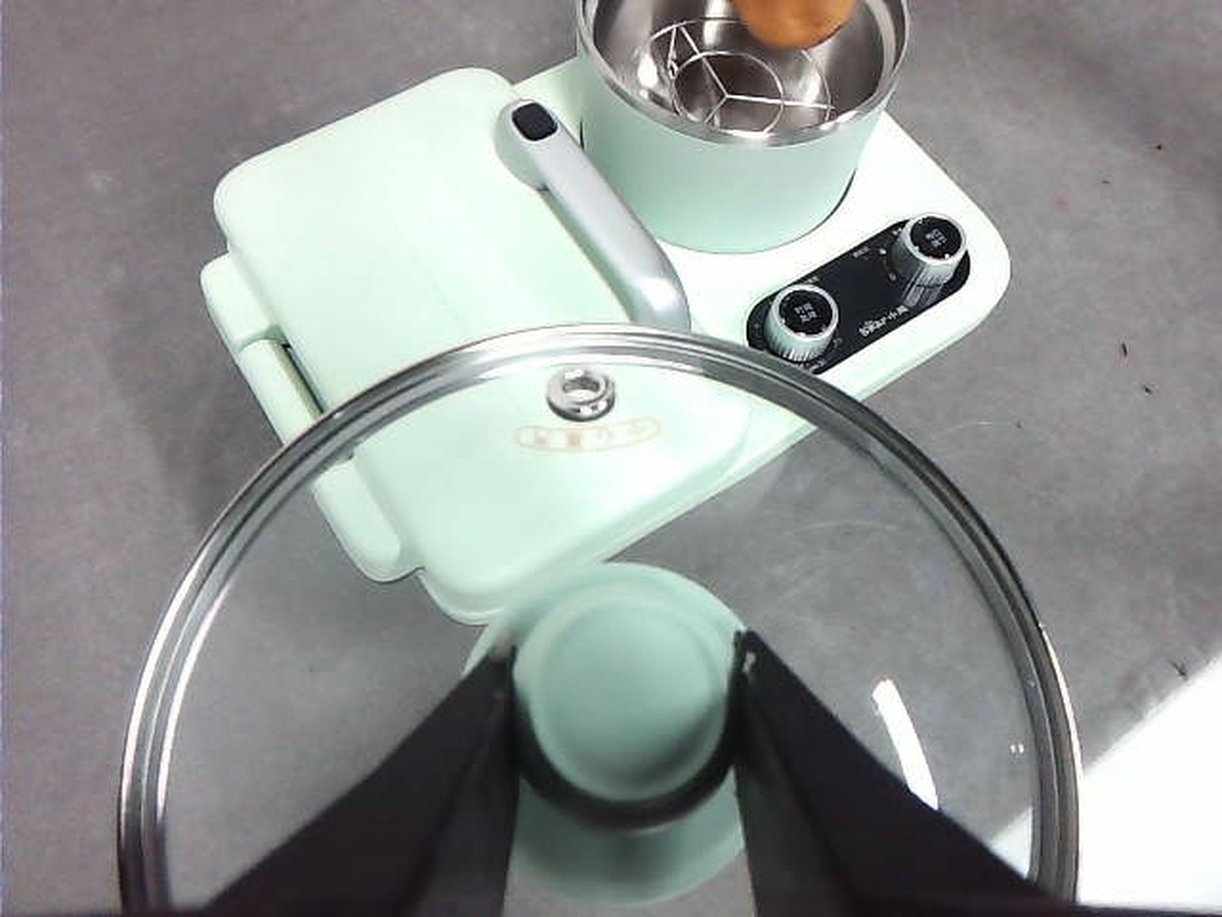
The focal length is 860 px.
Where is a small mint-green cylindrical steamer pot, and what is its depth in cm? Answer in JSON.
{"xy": [722, 134], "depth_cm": 37.8}
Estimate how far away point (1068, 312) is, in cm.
51.9
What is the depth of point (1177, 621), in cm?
44.8
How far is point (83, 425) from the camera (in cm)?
46.5
